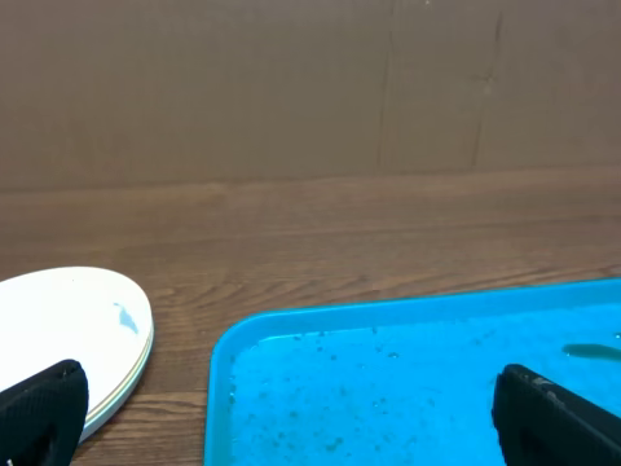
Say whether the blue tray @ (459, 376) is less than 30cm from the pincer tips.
Yes
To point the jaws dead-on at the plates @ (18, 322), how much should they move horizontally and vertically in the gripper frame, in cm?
22.1 to the left, then 14.1 down
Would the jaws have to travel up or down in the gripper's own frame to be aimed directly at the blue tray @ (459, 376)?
down
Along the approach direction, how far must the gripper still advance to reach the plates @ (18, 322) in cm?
20.0
